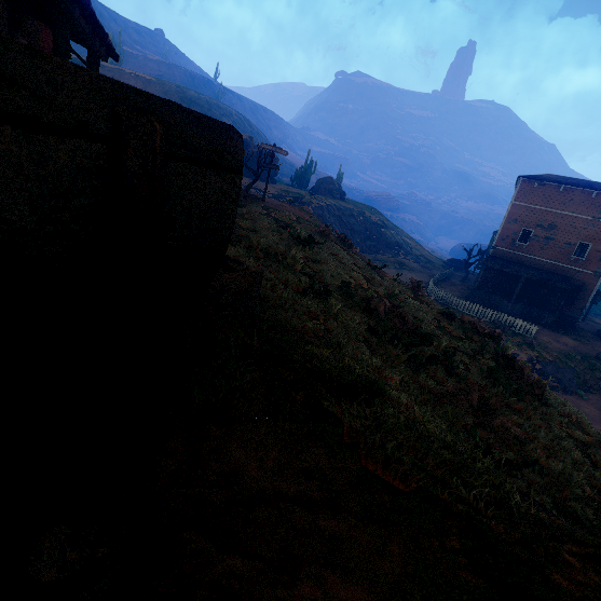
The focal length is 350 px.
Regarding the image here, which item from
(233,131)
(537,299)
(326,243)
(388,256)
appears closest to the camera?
(233,131)

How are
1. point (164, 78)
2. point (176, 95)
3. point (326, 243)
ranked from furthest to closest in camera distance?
point (164, 78)
point (176, 95)
point (326, 243)

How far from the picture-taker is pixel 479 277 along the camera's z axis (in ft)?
107

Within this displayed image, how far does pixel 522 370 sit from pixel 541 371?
18.1 m

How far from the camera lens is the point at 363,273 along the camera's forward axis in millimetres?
12186

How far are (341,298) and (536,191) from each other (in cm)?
3048

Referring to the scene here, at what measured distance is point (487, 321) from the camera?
91.9 feet

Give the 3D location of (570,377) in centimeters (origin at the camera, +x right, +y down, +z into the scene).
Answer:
(1746, 490, 2361)

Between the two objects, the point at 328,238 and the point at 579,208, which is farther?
the point at 579,208

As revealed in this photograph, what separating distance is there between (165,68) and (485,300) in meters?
80.4

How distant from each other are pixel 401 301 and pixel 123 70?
67921 millimetres

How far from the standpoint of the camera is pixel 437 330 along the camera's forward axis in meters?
9.42

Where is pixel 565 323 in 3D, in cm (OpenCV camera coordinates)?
(2231, 182, 3043)

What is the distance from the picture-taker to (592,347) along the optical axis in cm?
2731

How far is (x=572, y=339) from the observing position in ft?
91.3

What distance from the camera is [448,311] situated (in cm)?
1193

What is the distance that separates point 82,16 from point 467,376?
10.2m

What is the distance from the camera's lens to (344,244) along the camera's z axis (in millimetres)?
16638

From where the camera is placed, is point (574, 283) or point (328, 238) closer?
point (328, 238)

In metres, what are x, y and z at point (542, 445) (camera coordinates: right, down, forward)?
(3.98, 2.37, 6.04)

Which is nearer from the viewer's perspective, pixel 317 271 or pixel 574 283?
pixel 317 271

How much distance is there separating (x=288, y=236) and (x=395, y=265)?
3269cm

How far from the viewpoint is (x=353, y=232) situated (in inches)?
1773
